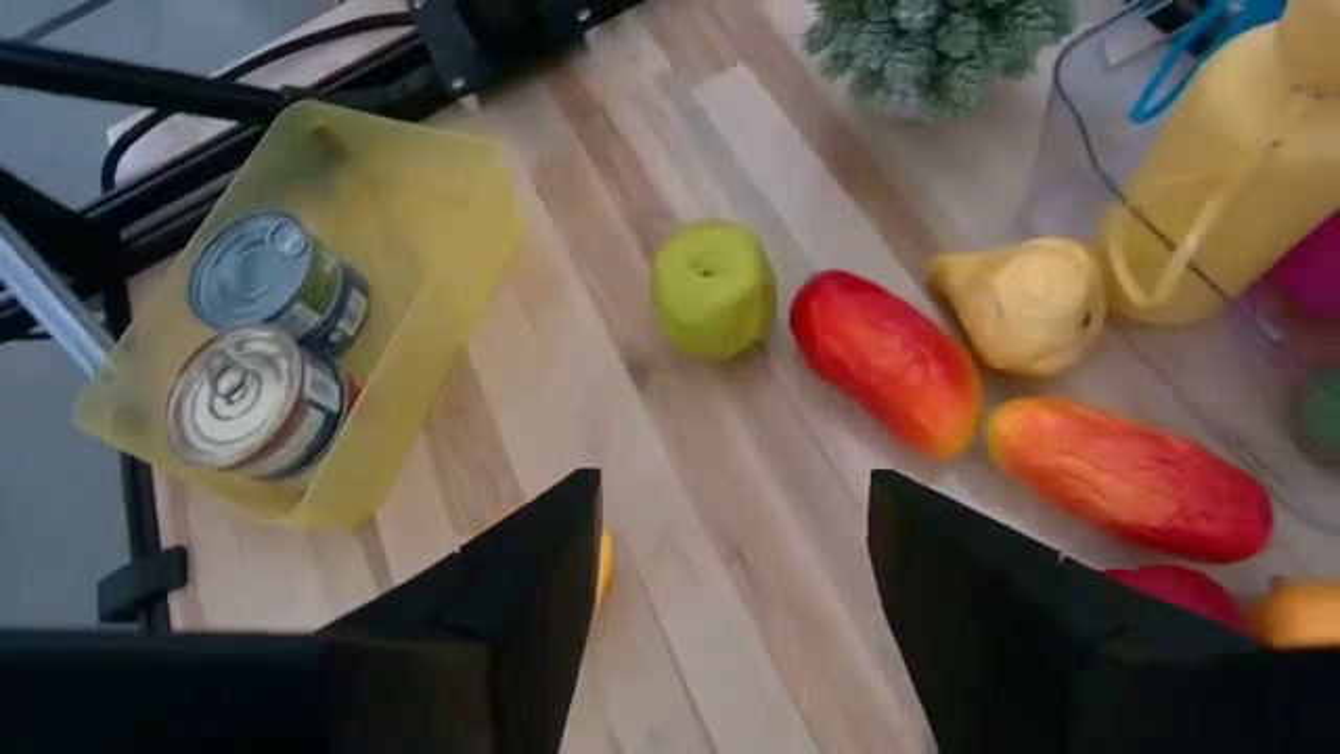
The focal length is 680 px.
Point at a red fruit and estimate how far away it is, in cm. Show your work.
Position in the image: (876, 348)
Opposite edges: (802, 287), (974, 428)
Size in the image = sqrt((974 - 802)^2 + (428 - 287)^2) = 222 px
Actual size: about 11.1 cm
Depth = focal length * actual size / size in the image = 680 * 11.1 / 222 = 34.0 cm
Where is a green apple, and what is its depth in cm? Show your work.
Position in the image: (715, 283)
Opposite edges: (715, 220), (715, 359)
Size in the image = 359 - 220 = 139 px
Actual size: about 7.5 cm
Depth = focal length * actual size / size in the image = 680 * 7.5 / 139 = 36.7 cm
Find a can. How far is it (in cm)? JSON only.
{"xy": [266, 275], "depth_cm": 41.1}
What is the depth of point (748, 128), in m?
0.469
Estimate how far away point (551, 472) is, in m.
0.402
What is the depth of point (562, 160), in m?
0.491
